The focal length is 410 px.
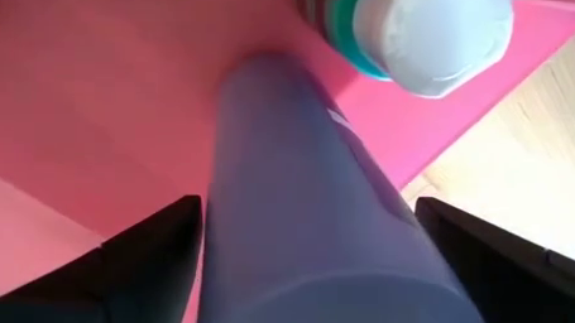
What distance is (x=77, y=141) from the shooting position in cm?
18.4

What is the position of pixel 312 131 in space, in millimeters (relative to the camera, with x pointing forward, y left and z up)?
(101, -6, 7)

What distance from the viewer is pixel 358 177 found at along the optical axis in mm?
84

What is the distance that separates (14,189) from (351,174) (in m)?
0.18

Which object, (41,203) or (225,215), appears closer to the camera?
(225,215)

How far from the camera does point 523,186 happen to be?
0.23 m

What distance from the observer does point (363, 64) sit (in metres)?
0.11

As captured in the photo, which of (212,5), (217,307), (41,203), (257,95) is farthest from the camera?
(41,203)

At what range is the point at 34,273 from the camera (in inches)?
8.38

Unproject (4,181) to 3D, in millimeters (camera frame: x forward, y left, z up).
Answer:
(188, 133, -9)

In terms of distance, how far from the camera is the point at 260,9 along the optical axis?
0.17 m

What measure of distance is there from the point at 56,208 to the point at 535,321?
7.91 inches

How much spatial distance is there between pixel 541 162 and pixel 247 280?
0.710ft

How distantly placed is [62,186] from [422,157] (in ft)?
0.53

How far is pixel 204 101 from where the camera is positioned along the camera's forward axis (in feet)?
0.60

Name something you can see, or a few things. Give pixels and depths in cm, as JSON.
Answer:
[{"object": "purple bottle", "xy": [314, 235], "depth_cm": 6.6}, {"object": "green bottle", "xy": [416, 14], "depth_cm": 7.9}]

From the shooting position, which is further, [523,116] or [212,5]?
[523,116]

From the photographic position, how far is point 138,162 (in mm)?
193
